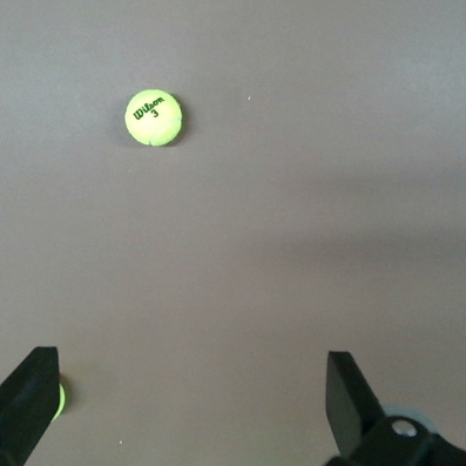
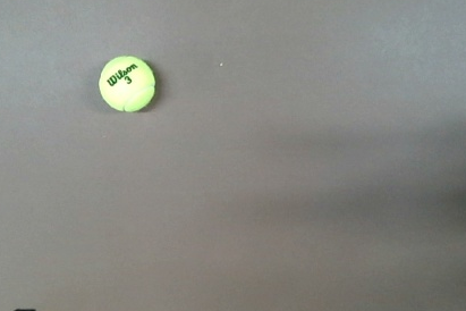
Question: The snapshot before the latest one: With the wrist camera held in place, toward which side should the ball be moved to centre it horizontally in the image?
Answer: right

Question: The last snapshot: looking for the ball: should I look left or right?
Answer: left

